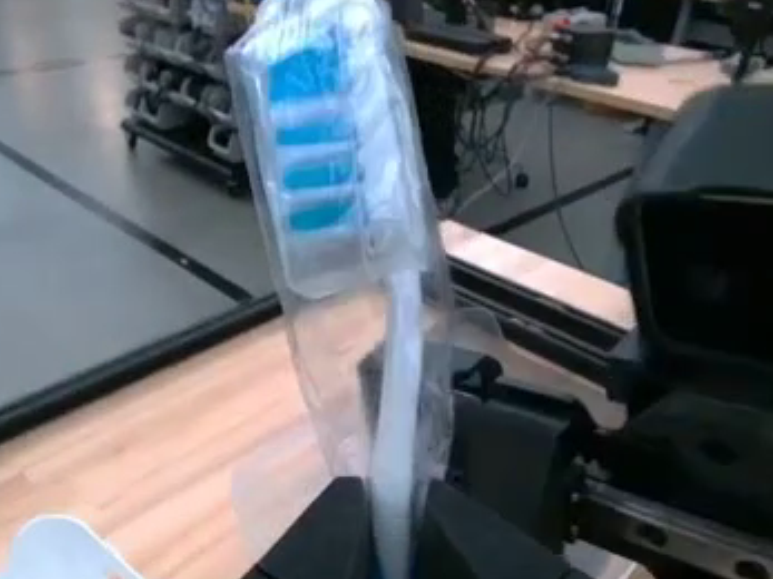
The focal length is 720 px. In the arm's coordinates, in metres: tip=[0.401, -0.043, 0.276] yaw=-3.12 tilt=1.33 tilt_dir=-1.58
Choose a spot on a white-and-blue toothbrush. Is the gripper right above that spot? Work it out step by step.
White-and-blue toothbrush: pixel (344, 185)
Where the gripper would land: (393, 517)
Error right in the image ≈ -0.011 m
Error up in the image ≈ 0.028 m
Image right, in the arm's axes = (cos(yaw), sin(yaw)) = (cos(-3.12), sin(-3.12)) = (-1.000, -0.022)
Image up, in the arm's axes = (-sin(yaw), cos(yaw)) = (0.022, -1.000)
Move = error right * image right + error up * image up = -0.011 * (-1.000, -0.022) + 0.028 * (0.022, -1.000) = (0.012, -0.028) m
Target = tip + move = (0.401, -0.043) + (0.012, -0.028) = (0.413, -0.071) m
Length of the move = sqrt(0.012^2 + (-0.028)^2) = 0.030 m
Lined up (within 0.02 m)? 0.030 >= 0.02, so no
